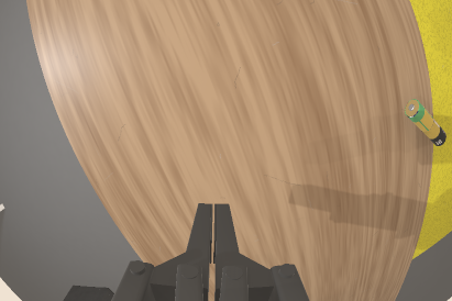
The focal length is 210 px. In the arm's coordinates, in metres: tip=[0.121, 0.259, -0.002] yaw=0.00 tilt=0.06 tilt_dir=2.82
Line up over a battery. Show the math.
Battery: pixel (425, 122)
Where the gripper would land: (218, 175)
Offset right in the picture ≈ 0.142 m
Offset up in the picture ≈ 0.046 m
Picture right, in the arm's axes = (cos(yaw), sin(yaw)) = (cos(0.00), sin(0.00)) = (1.000, 0.000)
Picture up, in the arm's axes = (-sin(yaw), cos(yaw)) = (0.000, 1.000)
Move = offset right · picture right + offset up · picture up = 0.142 · (1.000, 0.000) + 0.046 · (0.000, 1.000) = (0.142, 0.046) m
New position = tip + move = (0.121, 0.259) + (0.142, 0.046) = (0.263, 0.305) m
Distance to move = √(0.142² + 0.046²) = 0.149 m
Lined up before the move (within 0.02 m)? 0.149 ≥ 0.02, so no
